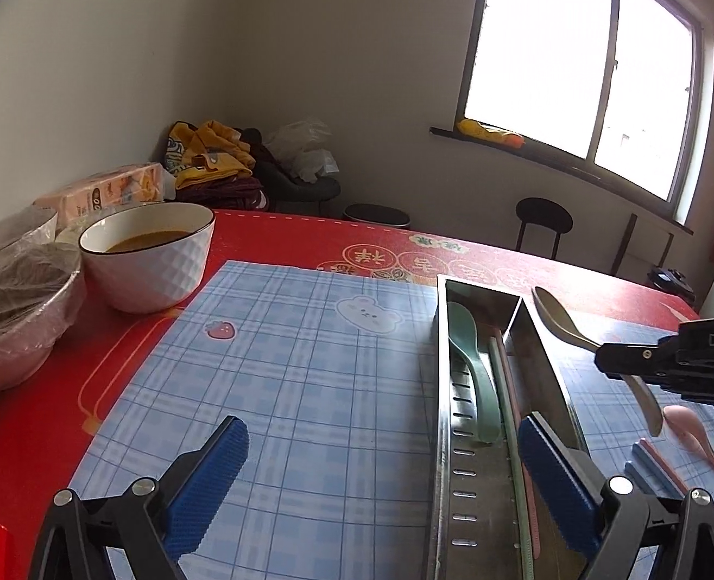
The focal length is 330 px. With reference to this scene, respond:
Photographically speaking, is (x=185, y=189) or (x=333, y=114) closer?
(x=185, y=189)

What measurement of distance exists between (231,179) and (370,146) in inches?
24.69

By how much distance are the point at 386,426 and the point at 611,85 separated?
1.796 m

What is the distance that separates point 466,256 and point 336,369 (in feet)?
1.093

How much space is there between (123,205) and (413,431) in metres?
0.591

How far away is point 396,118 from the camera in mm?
1105

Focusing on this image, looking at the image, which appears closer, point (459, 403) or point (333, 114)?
point (459, 403)

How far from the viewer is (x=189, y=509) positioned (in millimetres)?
63

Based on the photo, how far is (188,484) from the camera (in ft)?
0.218

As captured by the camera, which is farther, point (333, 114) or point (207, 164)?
point (333, 114)

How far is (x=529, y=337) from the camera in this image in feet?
0.870

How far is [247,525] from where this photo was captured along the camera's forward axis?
131 millimetres

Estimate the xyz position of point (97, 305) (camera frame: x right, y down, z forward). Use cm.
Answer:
(-27.3, 0.9, 27.3)

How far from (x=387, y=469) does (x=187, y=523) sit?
0.447 feet

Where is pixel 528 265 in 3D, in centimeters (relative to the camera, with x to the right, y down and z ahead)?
(29.1, -4.7, 51.9)

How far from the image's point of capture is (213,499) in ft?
0.246

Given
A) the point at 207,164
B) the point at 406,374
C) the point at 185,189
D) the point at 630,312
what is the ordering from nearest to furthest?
1. the point at 406,374
2. the point at 630,312
3. the point at 185,189
4. the point at 207,164

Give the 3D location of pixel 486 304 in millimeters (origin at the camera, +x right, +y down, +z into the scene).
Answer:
(129, 13, 317)

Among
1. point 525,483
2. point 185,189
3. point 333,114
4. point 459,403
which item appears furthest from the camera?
point 333,114

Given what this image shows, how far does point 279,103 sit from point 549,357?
1227 millimetres

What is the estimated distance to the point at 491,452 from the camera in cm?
18.7

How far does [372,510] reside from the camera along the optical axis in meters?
0.149

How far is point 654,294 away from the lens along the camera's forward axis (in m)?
0.535
